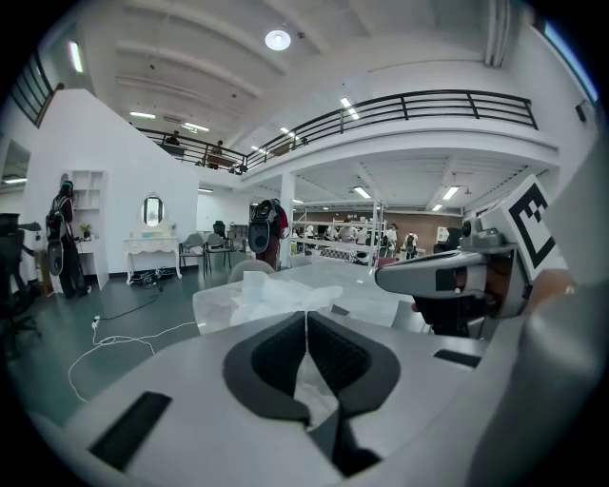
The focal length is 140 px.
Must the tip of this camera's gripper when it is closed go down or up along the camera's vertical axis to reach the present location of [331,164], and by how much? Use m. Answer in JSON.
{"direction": "up", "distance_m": 1.627}

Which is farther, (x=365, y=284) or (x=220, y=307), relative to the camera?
(x=365, y=284)

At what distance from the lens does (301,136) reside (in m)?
3.279

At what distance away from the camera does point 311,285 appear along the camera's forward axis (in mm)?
717

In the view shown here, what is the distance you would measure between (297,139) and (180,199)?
3.130m

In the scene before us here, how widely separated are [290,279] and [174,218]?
2.868 m

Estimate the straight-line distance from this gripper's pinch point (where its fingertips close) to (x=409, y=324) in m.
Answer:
0.497

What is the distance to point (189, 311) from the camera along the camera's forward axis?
1.339 meters

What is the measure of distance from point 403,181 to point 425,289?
4763 mm

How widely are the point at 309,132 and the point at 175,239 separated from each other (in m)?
3.819

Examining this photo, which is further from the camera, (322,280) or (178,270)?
(178,270)

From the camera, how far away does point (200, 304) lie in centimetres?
43.3

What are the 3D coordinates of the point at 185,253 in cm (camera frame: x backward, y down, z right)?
(-223.8, 20.1, -224.4)

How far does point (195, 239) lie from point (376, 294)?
3.062m

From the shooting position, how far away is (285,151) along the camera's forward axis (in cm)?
371.3

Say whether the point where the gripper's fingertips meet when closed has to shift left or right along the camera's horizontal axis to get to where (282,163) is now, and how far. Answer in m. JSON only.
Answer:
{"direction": "left", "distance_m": 0.562}

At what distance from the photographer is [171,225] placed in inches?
84.15

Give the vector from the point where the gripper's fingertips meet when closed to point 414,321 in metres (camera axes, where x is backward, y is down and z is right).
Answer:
(-0.290, 0.229, 0.381)

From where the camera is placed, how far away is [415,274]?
10.8 centimetres

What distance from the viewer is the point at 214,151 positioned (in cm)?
390.3

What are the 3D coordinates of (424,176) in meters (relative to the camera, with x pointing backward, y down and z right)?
(-2.900, -1.731, 3.120)

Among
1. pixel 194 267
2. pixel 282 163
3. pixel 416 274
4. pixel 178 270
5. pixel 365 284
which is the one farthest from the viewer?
pixel 282 163

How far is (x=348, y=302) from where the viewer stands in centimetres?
55.0

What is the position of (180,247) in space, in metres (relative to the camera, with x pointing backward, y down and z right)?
(-2.217, 0.094, -2.349)

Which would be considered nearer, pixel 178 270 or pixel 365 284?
pixel 365 284

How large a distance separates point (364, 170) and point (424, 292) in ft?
13.287

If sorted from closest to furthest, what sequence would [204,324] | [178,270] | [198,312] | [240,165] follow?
[204,324] → [198,312] → [178,270] → [240,165]
